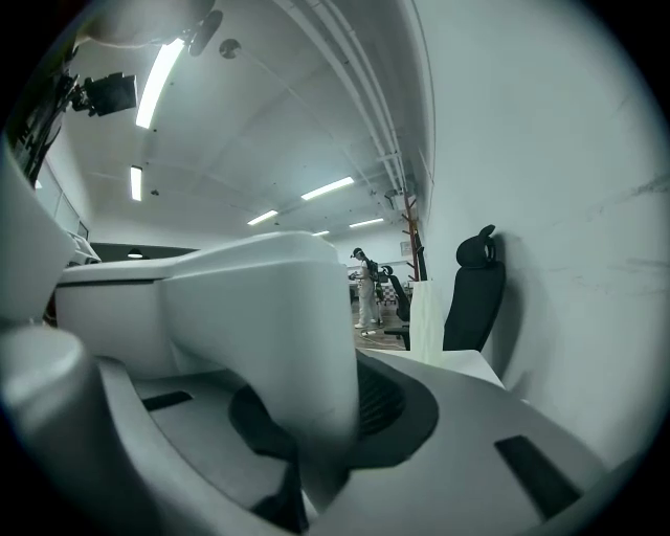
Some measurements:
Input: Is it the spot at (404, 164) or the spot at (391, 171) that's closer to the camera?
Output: That would be the spot at (391, 171).
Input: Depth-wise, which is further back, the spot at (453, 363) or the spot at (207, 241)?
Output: The spot at (207, 241), by depth.
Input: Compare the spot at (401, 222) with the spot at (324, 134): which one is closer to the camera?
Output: The spot at (324, 134) is in front.
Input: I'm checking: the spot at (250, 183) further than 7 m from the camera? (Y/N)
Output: N
